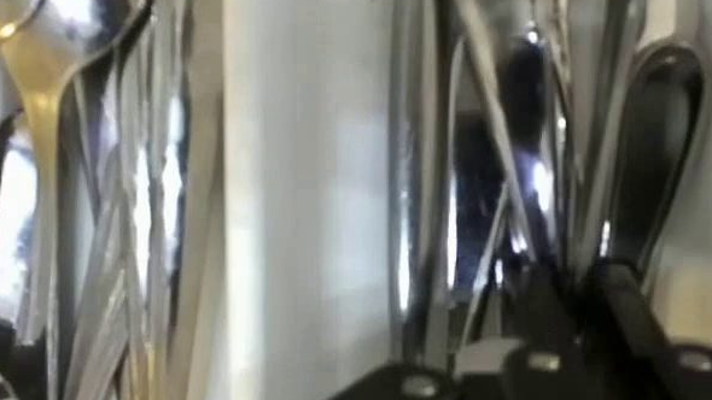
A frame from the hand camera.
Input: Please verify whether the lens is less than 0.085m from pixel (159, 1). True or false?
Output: False.
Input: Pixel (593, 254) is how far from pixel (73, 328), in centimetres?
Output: 10.6cm.
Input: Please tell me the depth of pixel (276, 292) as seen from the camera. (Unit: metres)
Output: 0.154m.
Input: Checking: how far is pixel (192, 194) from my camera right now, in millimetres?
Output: 177mm.
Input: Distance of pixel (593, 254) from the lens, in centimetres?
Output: 16.4cm.
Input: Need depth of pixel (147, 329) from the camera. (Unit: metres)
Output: 0.182m.
